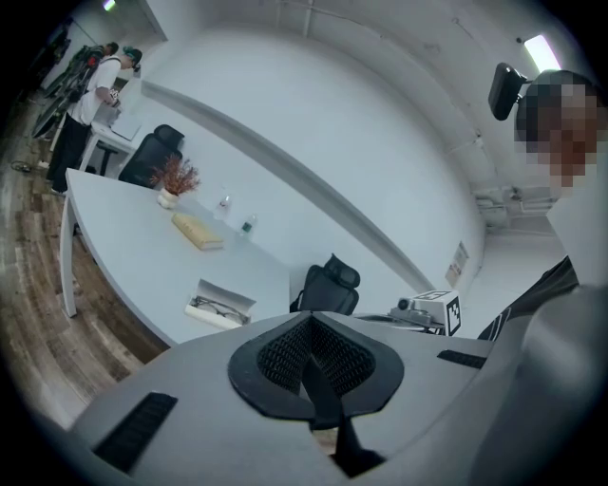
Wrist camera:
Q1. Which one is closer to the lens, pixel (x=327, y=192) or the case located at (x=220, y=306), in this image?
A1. case located at (x=220, y=306)

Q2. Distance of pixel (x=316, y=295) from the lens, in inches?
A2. 37.8

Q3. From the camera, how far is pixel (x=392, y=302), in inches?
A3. 55.3

